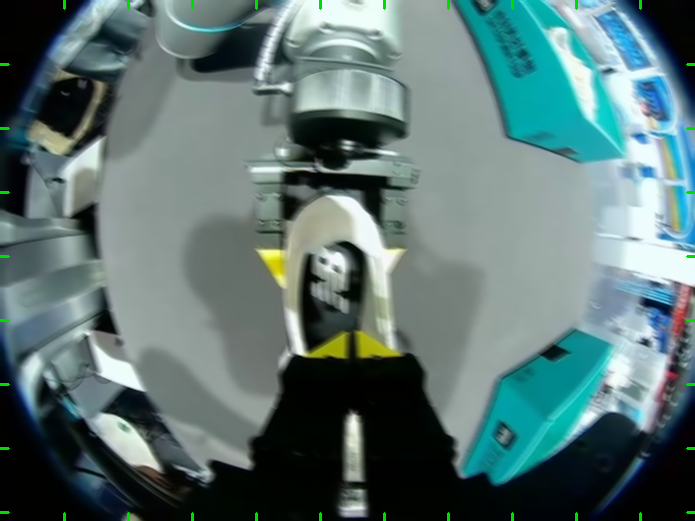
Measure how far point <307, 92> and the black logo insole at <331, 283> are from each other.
14.7 cm.
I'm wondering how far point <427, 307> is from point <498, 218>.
15.4 cm.
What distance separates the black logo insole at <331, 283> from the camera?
19.4 cm.
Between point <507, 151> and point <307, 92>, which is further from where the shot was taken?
Point <507, 151>.
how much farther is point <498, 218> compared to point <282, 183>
9.3 cm.
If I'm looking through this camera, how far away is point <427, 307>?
25.7 cm.
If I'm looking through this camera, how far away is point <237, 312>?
22.4 cm.
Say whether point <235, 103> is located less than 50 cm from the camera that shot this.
Yes.
